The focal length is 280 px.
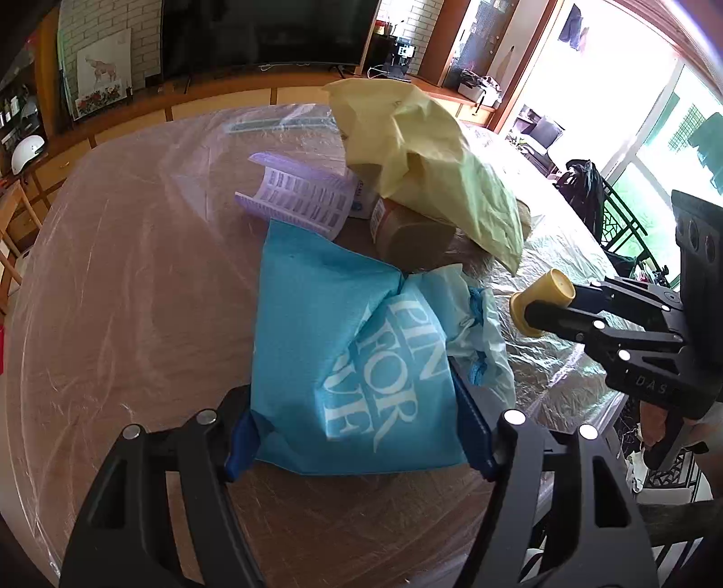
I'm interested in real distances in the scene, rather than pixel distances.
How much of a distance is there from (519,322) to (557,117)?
3760mm

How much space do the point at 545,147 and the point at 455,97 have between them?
1.566m

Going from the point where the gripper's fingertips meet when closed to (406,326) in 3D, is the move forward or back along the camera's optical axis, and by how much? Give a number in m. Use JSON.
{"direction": "back", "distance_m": 0.039}

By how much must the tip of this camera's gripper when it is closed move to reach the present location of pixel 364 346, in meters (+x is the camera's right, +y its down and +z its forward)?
(0.002, -0.019, -0.043)

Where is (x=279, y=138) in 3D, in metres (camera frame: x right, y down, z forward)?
(-0.079, -0.158, 0.238)

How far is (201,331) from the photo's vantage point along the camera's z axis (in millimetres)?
126

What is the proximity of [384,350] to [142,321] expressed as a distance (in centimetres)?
13.2

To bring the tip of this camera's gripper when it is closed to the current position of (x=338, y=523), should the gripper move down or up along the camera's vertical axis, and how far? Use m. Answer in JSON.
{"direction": "down", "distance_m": 0.067}

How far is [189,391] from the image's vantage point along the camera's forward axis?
10.9 centimetres

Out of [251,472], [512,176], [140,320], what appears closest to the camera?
[251,472]

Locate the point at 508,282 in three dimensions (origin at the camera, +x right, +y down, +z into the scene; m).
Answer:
(0.119, -0.011, 0.200)

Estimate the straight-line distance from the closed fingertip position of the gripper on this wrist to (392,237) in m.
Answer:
0.073

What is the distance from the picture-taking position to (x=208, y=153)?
20.6 cm

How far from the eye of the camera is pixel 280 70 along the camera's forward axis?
4.024 ft

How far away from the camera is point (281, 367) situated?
0.081 metres

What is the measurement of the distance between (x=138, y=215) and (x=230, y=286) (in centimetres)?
11.1

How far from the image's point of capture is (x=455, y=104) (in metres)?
1.754

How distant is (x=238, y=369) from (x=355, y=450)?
75 mm

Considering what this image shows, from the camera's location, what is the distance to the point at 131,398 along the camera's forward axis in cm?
9.7

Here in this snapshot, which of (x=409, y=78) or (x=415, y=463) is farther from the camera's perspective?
(x=409, y=78)

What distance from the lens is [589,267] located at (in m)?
0.261

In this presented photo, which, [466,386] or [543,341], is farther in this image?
[543,341]

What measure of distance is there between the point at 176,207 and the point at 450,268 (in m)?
0.189

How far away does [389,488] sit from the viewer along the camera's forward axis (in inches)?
4.22

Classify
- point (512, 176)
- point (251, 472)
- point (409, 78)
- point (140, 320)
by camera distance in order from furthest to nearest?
point (409, 78) → point (512, 176) → point (140, 320) → point (251, 472)

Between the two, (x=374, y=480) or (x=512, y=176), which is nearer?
(x=374, y=480)

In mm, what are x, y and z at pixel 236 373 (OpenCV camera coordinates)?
(-59, 37, 121)
